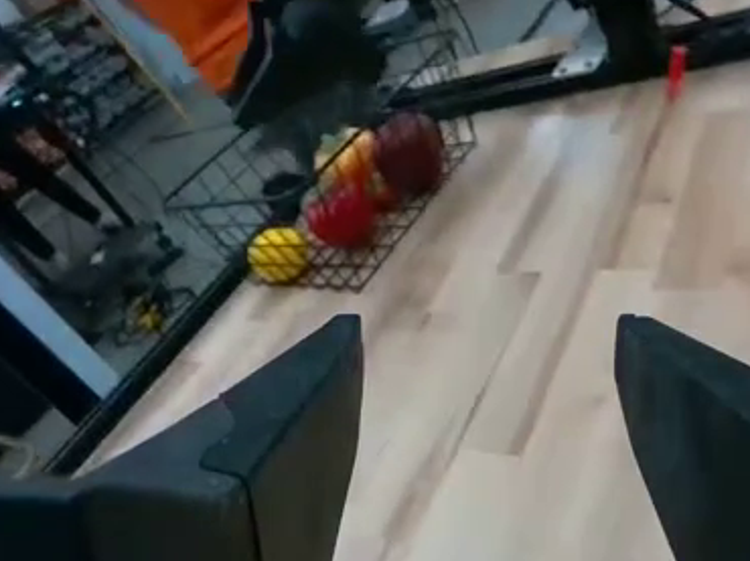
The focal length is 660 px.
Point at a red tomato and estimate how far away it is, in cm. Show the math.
Position in the image: (341, 211)
Edges: (307, 216), (373, 216)
Size in the image = 373 - 307 = 66 px
Real size ≈ 6.5 cm
Depth = focal length × real size / size in the image = 660 × 6.5 / 66 = 65.0 cm
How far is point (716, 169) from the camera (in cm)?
50.0
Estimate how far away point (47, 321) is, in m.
1.760
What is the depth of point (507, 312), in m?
0.477
